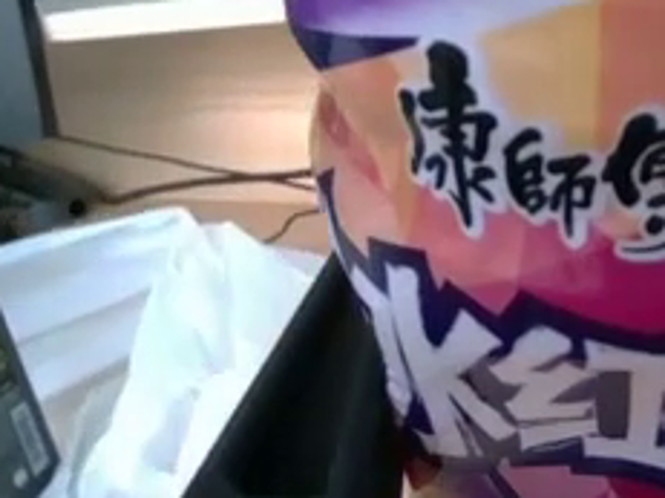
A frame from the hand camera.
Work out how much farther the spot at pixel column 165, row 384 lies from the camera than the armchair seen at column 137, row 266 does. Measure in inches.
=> There isn't an armchair in this view.
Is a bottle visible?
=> yes
